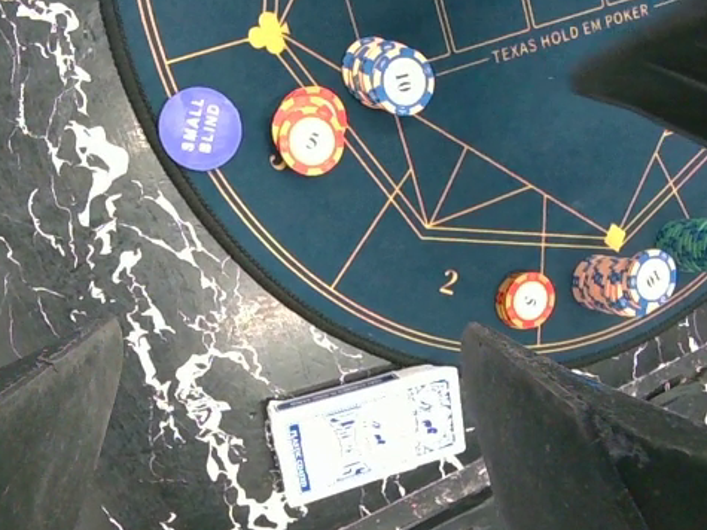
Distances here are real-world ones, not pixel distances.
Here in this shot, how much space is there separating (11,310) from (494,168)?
0.320 m

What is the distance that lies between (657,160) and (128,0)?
0.387 metres

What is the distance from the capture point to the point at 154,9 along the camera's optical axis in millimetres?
319

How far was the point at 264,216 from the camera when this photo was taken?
35.6cm

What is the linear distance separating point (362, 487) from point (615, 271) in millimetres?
228

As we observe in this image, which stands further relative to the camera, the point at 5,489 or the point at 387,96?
the point at 387,96

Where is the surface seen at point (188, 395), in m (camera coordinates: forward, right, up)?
(0.357, -0.104, -0.082)

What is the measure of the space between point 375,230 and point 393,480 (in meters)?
0.179

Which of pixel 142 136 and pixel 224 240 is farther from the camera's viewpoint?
pixel 224 240

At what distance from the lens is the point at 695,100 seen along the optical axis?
8.96 inches

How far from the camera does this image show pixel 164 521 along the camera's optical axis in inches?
14.25

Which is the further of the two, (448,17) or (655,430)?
(448,17)

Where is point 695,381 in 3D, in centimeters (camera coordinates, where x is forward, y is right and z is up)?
(51.6, 28.7, -9.9)

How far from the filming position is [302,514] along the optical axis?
39.6 cm

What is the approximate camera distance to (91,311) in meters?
0.330

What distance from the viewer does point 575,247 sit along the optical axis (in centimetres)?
44.2

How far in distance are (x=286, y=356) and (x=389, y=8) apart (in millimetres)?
230

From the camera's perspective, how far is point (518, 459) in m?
0.116

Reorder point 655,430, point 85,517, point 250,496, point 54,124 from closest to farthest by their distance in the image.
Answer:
point 655,430 < point 54,124 < point 85,517 < point 250,496

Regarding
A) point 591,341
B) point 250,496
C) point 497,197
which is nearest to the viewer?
point 250,496

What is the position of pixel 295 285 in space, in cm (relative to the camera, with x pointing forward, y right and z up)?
(36.9, -3.7, -1.3)

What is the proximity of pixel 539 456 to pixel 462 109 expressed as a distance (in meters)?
0.322

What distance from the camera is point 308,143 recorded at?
0.343 meters
